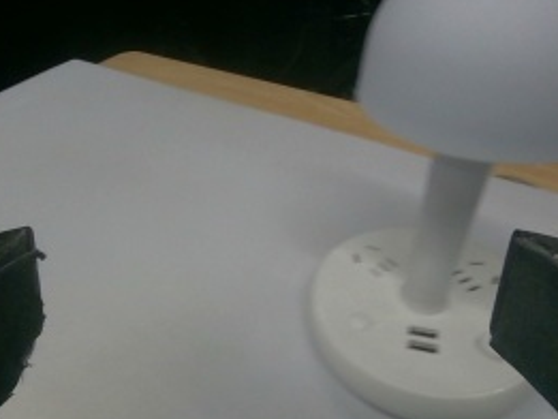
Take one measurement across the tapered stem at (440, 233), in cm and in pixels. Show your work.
Physical span ≈ 1.9 cm
Opposite edges: (420, 227), (463, 240)
Apparent span = √((463 - 420)² + (240 - 227)²) = 45 px
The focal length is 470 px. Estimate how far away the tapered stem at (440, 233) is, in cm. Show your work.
Depth = focal length · physical span / apparent span = 470 · 1.9 / 45 = 19.8 cm
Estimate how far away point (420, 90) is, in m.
0.15
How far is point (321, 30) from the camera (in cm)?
181.2
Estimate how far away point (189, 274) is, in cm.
31.4
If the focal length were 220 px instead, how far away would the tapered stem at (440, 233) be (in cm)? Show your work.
Depth = focal length · physical span / apparent span = 220 · 1.9 / 45 = 9.3 cm
